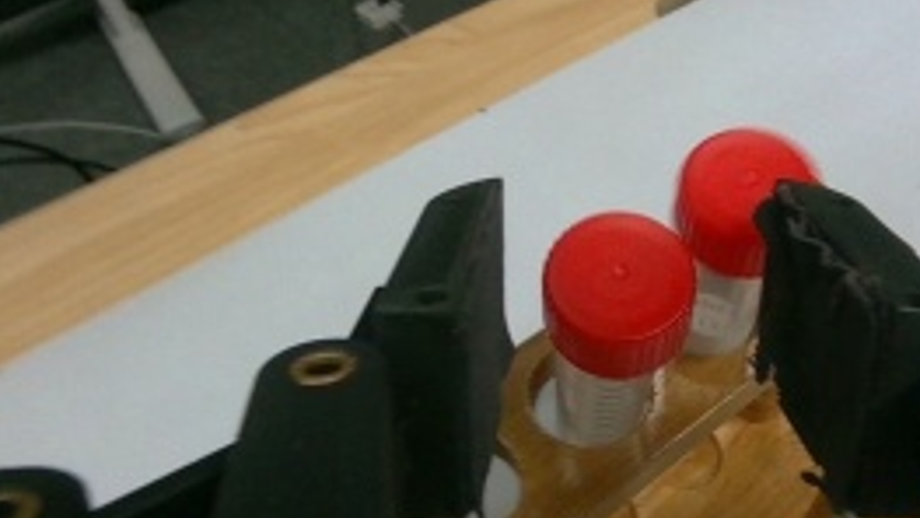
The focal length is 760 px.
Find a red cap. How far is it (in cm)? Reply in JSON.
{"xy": [620, 267], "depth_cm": 10.1}
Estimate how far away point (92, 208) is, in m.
0.327
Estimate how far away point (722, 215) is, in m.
0.105
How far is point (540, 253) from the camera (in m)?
0.275
